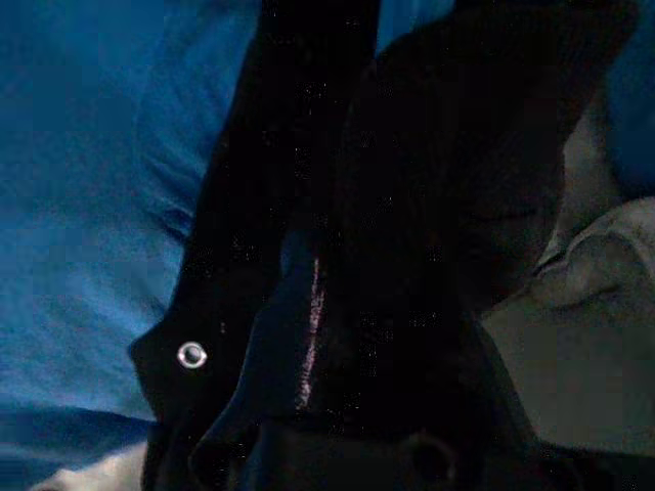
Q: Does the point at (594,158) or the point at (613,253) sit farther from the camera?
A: The point at (594,158)
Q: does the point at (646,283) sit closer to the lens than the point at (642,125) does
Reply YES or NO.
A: YES
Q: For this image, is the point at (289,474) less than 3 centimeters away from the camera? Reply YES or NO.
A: NO
